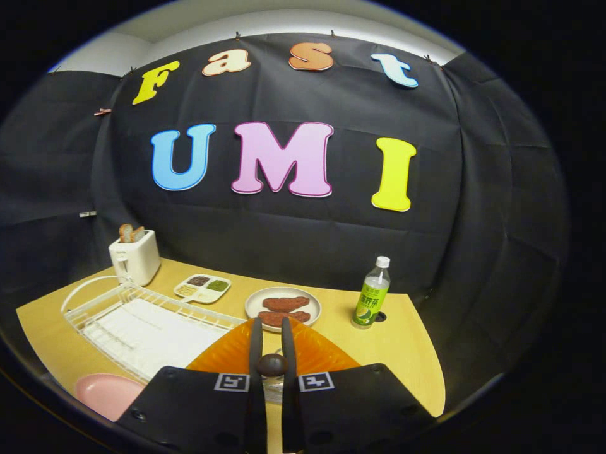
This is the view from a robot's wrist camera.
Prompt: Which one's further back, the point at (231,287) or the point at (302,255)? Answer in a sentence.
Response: For the point at (231,287) versus the point at (302,255), the deeper object is the point at (302,255).

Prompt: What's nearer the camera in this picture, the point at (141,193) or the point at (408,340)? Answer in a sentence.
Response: Between the point at (141,193) and the point at (408,340), the one that comes first in depth is the point at (408,340).

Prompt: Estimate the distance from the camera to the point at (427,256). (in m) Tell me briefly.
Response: The depth of the point at (427,256) is 0.747 metres.

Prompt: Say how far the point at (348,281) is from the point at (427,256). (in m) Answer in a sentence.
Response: A straight line from the point at (348,281) to the point at (427,256) would be 0.360 metres long.

